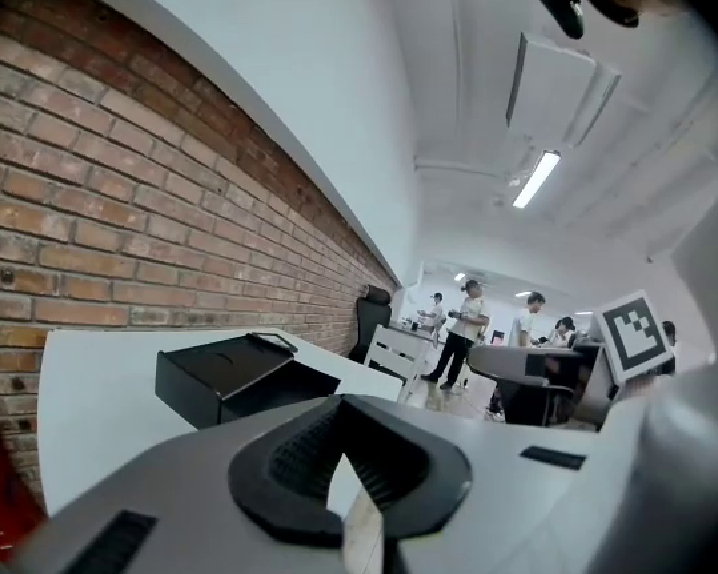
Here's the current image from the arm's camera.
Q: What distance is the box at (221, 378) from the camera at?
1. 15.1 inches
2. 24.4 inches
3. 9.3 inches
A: 3
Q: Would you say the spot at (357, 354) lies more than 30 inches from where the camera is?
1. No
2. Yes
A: 2
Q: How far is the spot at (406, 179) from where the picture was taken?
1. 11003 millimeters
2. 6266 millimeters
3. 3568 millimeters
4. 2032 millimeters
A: 4
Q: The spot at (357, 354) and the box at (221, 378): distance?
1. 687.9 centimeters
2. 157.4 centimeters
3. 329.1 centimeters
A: 2
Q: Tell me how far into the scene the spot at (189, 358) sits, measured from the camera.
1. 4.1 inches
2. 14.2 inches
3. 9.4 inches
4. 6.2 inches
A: 3
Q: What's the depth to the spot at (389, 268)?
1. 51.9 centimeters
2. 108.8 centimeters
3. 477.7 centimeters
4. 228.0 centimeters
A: 4
